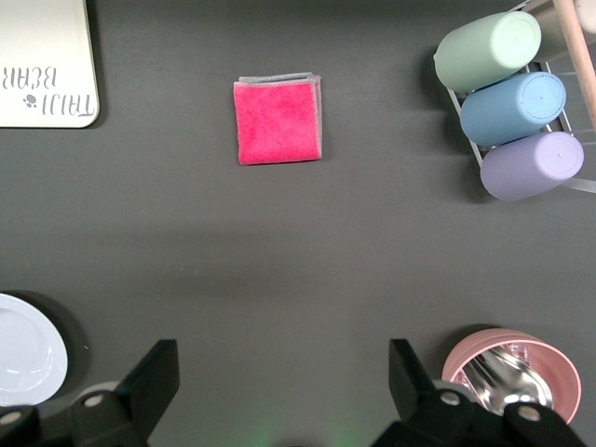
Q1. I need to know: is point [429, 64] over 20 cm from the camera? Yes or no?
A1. Yes.

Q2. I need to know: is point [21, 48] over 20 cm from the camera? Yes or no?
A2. Yes.

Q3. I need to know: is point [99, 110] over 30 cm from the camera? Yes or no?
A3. Yes.

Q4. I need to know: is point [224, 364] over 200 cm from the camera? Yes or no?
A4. No.

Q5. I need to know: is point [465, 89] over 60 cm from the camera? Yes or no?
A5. No.

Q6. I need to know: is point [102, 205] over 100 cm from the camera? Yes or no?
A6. No.

